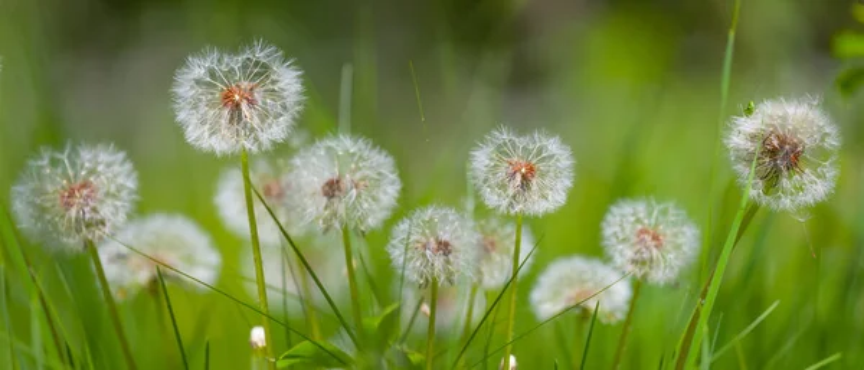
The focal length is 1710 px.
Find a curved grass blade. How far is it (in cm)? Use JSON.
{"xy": [221, 292], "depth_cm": 57.5}
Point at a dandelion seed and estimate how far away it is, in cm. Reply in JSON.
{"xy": [238, 100], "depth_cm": 61.2}
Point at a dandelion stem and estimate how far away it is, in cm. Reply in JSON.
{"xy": [352, 281], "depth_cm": 60.9}
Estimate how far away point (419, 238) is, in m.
0.616
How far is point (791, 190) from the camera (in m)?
0.605
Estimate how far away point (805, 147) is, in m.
0.604
